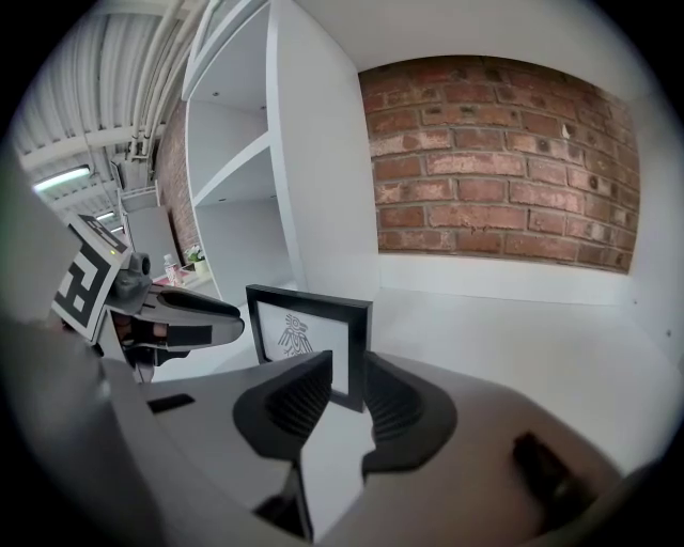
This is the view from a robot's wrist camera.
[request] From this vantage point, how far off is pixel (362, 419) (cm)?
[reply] Estimated at 12.5 centimeters.
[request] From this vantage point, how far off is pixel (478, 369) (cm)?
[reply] Estimated at 14.5 centimeters.
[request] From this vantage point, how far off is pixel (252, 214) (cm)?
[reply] Estimated at 35.1 centimeters.
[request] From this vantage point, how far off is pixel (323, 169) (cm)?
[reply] Estimated at 15.6 centimeters.
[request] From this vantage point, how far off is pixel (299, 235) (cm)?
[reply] Estimated at 13.6 centimeters.
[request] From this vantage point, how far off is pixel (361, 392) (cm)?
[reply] Estimated at 13.5 centimeters.
